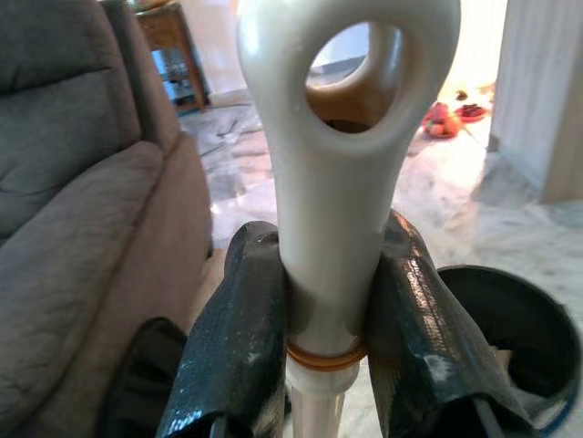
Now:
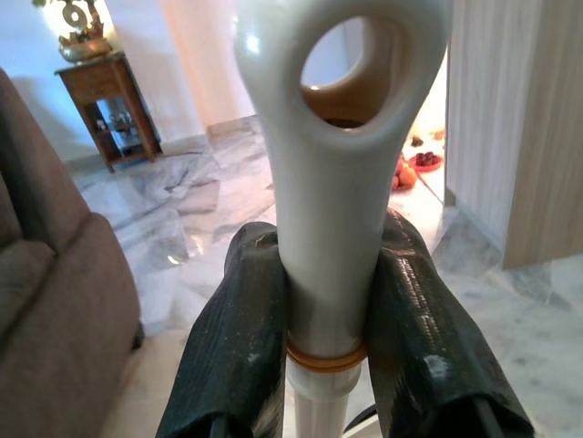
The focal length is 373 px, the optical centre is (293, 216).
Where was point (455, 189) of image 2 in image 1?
[499, 135]
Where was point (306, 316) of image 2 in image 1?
on the gripper
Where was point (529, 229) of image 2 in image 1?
[569, 165]
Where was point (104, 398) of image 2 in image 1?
[196, 280]
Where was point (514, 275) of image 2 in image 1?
[550, 208]
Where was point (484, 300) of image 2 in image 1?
[520, 227]
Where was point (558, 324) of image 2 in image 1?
out of view
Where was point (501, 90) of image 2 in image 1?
[557, 31]
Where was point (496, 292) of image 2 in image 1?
[531, 221]
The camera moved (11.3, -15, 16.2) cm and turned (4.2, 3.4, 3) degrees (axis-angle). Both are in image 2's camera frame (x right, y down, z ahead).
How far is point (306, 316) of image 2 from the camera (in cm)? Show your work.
Match in image 1: it moves with the camera, so can't triangulate
Depth: about 8.1 cm
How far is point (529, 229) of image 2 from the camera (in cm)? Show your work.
Match in image 1: (569, 165)
Lens distortion: small
Corrected for the turn = (569, 165) rotated by (-4.2, -3.4, -3) degrees = (532, 181)
Shift in y = 181 - 229 = -48 px
Pixels from centre = 181 - 216 = -35 px
Depth = (focal length * move down - pixels from centre * move ahead) / shift = (373 * (-15) - (-35) * 16.2) / (-48) = (-5595 - (-567)) / (-48) = -5028 / (-48) = 104.8 cm
